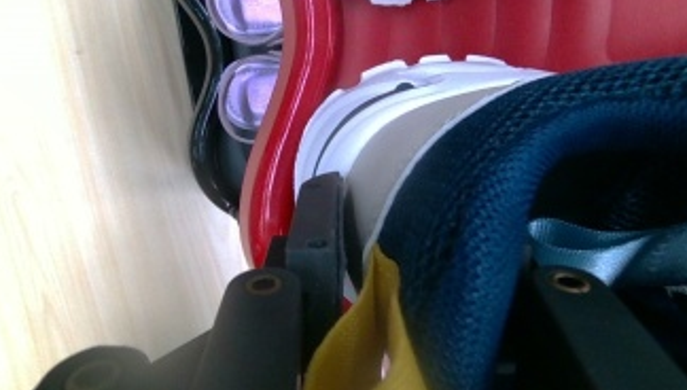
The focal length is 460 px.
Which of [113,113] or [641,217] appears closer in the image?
[641,217]

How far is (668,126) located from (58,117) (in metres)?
0.453

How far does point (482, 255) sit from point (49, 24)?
445 mm

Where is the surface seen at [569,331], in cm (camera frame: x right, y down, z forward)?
(3.0, 1.8, 6.1)

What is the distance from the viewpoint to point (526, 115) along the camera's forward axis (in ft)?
0.259

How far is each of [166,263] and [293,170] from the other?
35.0 cm

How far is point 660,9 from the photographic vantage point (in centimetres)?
14.5

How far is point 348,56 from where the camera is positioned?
0.167 metres

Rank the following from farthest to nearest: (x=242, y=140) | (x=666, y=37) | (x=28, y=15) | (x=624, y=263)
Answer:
(x=28, y=15) > (x=242, y=140) > (x=666, y=37) > (x=624, y=263)

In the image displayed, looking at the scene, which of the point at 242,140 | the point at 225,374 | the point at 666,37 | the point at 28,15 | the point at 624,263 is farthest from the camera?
the point at 28,15

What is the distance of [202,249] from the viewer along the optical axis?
0.478 m

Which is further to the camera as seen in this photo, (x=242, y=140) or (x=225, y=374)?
(x=242, y=140)

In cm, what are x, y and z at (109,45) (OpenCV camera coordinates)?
(-20.9, -13.4, 40.8)

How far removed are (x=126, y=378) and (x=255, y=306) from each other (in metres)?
0.019

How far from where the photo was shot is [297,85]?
0.164 metres

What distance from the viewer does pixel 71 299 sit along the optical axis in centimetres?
44.1

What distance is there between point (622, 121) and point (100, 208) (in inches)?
17.75

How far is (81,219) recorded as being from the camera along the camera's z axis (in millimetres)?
430

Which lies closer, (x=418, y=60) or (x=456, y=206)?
(x=456, y=206)

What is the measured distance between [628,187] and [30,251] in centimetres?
47.7

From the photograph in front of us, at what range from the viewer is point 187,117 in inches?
17.54

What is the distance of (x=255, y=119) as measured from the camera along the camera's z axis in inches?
13.47

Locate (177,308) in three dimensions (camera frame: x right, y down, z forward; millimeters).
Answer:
(-172, 117, 481)
